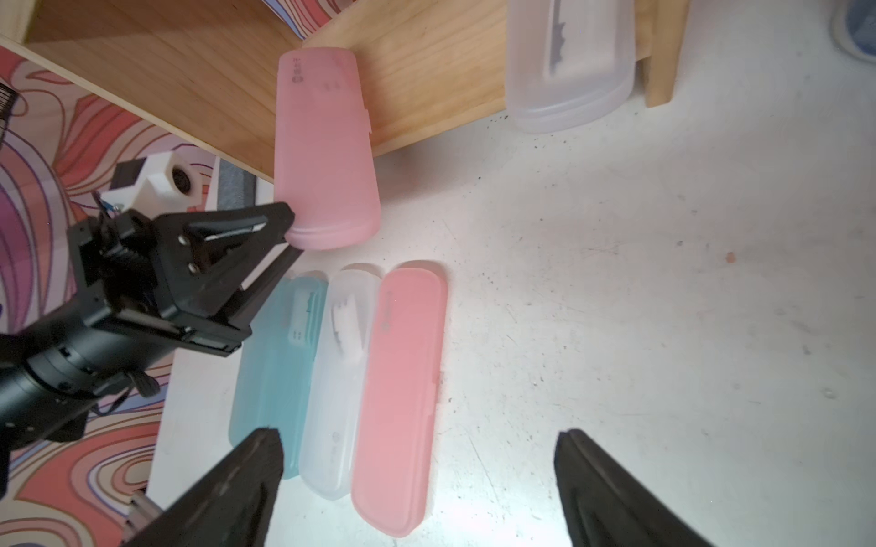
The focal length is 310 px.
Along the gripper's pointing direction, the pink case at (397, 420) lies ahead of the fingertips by 5in.
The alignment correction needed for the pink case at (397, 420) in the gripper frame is 1in left and 6in down.
